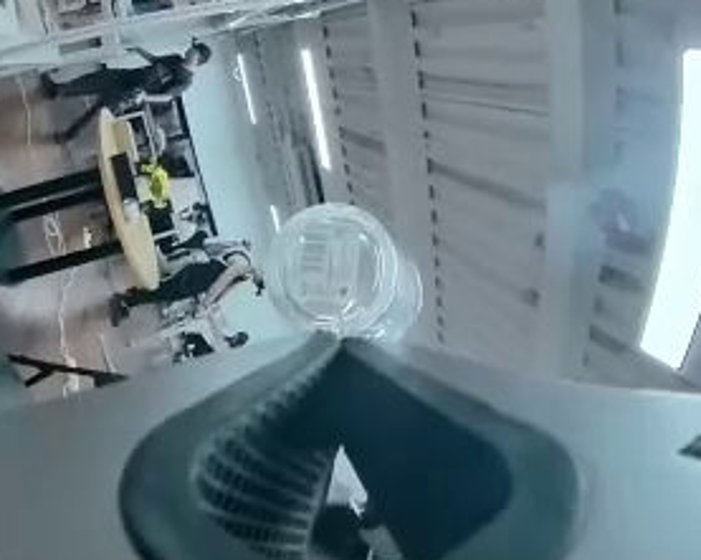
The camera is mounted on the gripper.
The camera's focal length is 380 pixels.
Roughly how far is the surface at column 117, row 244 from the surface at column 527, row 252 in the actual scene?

Roughly 3.00 metres

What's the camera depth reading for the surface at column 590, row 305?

Roughly 2.63 metres

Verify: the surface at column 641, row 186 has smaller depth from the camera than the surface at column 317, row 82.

Yes

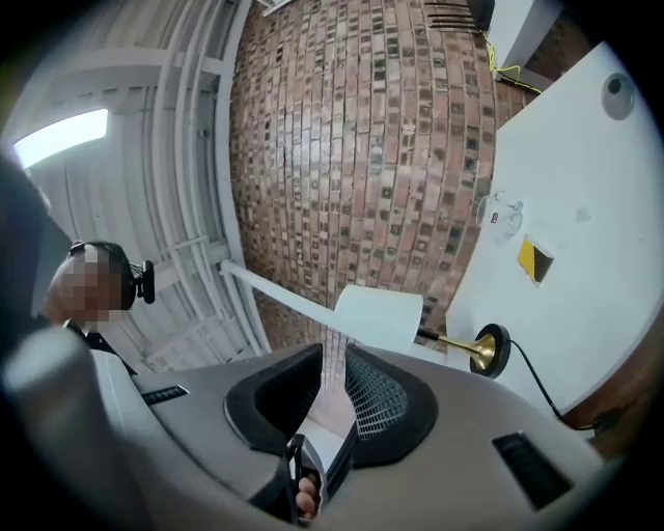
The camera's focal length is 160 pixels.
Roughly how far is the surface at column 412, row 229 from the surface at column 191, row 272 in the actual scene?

Roughly 2.13 metres

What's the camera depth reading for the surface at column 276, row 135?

Roughly 0.85 metres

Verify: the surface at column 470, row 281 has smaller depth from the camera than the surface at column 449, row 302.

Yes

